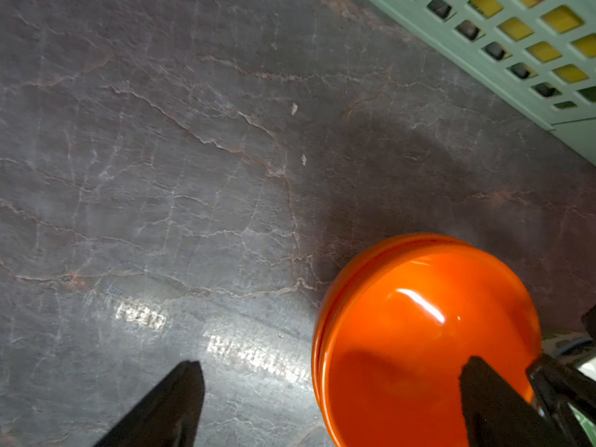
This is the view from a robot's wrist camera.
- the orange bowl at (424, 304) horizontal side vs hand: Right.
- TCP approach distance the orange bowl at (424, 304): 0.072 metres.
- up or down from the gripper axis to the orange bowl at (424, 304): Down.
